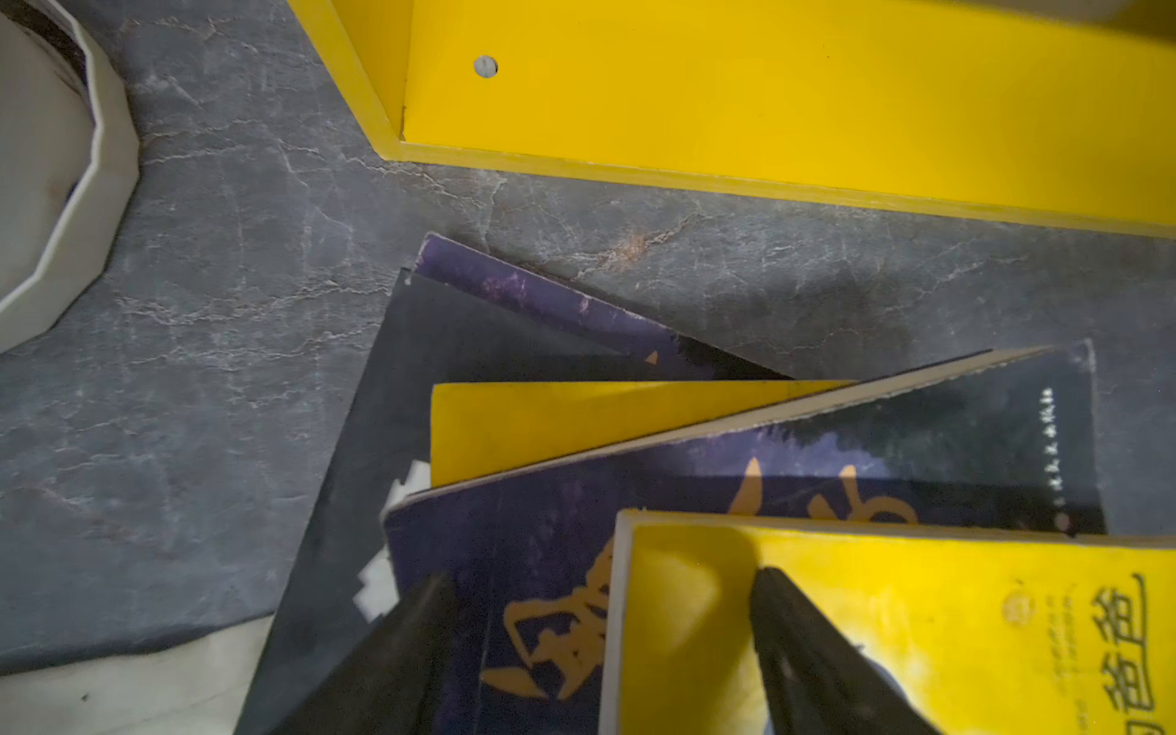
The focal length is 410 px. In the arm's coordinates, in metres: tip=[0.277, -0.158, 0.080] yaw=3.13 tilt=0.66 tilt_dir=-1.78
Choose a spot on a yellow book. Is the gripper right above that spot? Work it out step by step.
Yellow book: pixel (1018, 631)
Spot straight below the gripper: (590, 600)
Offset right in the image ~ 0.094 m
Offset up in the image ~ -0.006 m
Image right, in the arm's axes = (cos(yaw), sin(yaw)) = (cos(3.13), sin(3.13)) = (-1.000, 0.012)
Image up, in the arm's axes = (-sin(yaw), cos(yaw)) = (-0.012, -1.000)
Move = offset right * image right + offset up * image up = 0.094 * (-1.000, 0.012) + (-0.006) * (-0.012, -1.000) = (-0.094, 0.007) m
Goal = tip + move = (0.277, -0.158) + (-0.094, 0.007) = (0.183, -0.151) m
Length of the move = sqrt((-0.094)**2 + 0.007**2) = 0.094 m
Lined up (within 0.02 m)? 0.094 >= 0.02, so no
